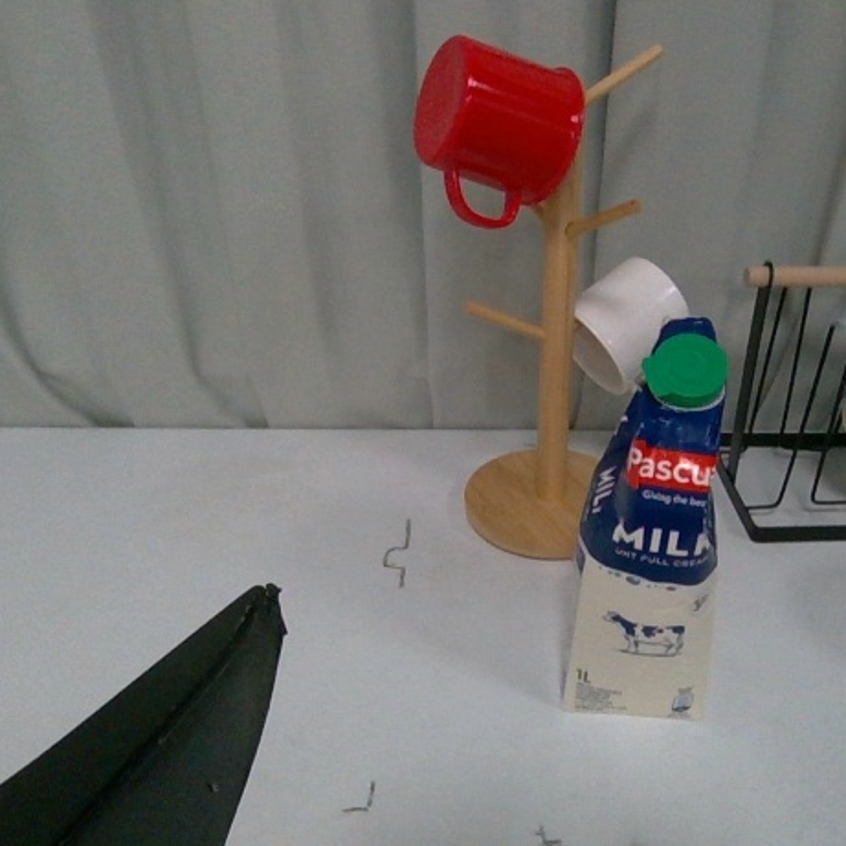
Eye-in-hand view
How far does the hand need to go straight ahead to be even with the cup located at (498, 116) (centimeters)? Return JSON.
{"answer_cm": 31.7}
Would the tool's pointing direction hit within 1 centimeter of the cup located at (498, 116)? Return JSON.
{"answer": false}
